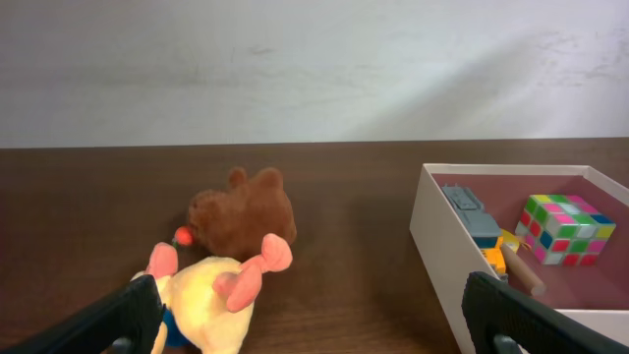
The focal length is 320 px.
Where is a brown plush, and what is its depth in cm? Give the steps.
Pixel: (239, 214)
Edges: (191, 232), (287, 196)
Apparent size = √((287 − 191)² + (232 − 196)²) = 103 px
True size ≈ 10.9 cm
Depth = focal length × true size / apparent size = 320 × 10.9 / 103 = 33.9 cm
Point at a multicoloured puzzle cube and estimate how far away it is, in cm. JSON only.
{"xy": [564, 229], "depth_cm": 32.3}
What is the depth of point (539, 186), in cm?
36.5
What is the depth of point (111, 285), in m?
0.313
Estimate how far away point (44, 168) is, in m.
0.516
